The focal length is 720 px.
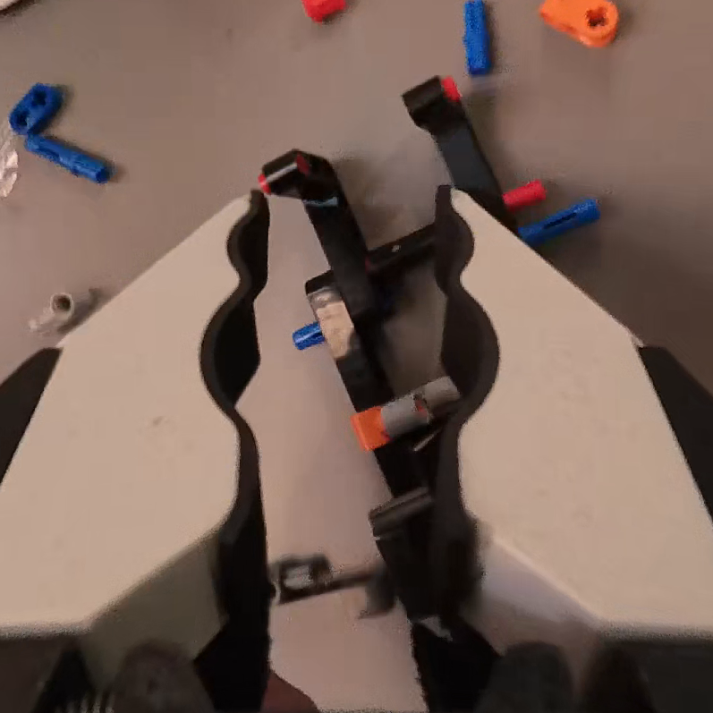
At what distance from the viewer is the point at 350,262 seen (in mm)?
156

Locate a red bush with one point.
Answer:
(322, 1)

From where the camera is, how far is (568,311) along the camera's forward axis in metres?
0.099

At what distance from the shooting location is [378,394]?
0.527ft

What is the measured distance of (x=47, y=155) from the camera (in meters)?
0.179

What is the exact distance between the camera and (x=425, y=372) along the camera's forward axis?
16.5cm

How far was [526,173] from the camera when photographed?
15.2 centimetres

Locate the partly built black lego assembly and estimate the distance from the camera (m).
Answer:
(360, 331), 0.161 m
